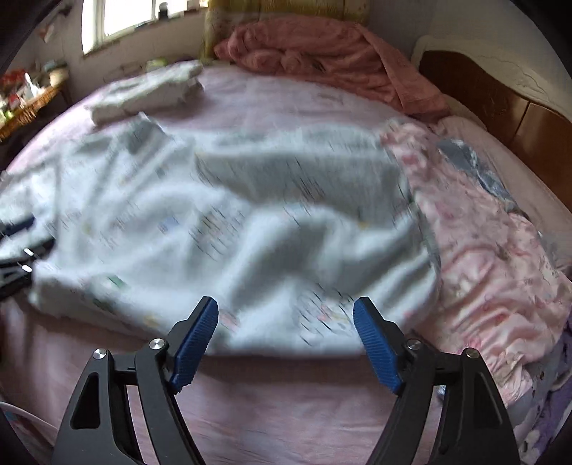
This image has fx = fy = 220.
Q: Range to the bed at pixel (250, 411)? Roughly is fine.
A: Approximately 0.10 meters
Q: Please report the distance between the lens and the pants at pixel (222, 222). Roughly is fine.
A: Approximately 0.18 meters
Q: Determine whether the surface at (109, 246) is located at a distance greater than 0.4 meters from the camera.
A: No
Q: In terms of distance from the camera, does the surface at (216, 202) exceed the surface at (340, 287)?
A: Yes
